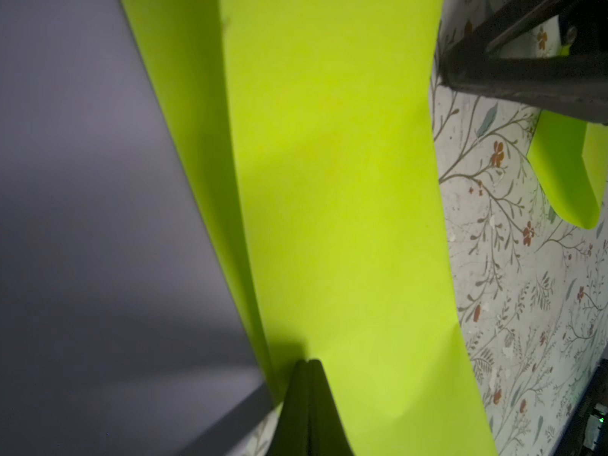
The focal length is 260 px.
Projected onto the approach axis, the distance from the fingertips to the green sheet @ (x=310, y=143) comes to 2.0 cm.
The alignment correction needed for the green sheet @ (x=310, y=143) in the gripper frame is 0.1 cm to the right and 7.4 cm up.
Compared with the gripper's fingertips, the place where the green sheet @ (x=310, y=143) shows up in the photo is higher.
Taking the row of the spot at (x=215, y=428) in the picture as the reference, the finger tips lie above it.
